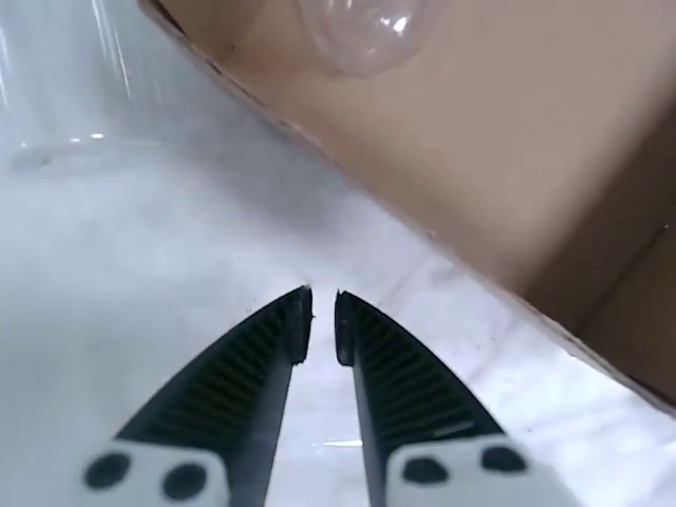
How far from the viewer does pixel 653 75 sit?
0.16 meters

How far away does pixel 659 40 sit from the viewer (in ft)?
0.52

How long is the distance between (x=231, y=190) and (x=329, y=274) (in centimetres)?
4.2

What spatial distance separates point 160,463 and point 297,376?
8.6 cm

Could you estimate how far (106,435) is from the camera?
0.16 meters

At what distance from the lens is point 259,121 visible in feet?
0.51

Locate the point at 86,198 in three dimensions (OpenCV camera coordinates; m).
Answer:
(-0.084, -0.018, 0.154)

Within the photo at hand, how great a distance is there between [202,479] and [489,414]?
52 millimetres

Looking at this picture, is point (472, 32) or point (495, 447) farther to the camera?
point (472, 32)

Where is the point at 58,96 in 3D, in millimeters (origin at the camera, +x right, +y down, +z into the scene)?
(-92, -50, 152)

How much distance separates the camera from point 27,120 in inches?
6.00

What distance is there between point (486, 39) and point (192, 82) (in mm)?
96

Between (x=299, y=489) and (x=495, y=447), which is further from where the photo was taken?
(x=299, y=489)

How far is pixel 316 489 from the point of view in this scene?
0.16 m

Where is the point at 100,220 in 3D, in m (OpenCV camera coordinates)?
(-0.080, -0.011, 0.155)

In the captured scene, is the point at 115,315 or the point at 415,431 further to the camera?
the point at 115,315

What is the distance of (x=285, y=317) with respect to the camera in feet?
0.40

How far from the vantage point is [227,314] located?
158mm

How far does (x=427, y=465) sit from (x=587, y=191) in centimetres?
12.0

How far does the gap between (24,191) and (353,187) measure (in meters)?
0.11

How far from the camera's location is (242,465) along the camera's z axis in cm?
8.2
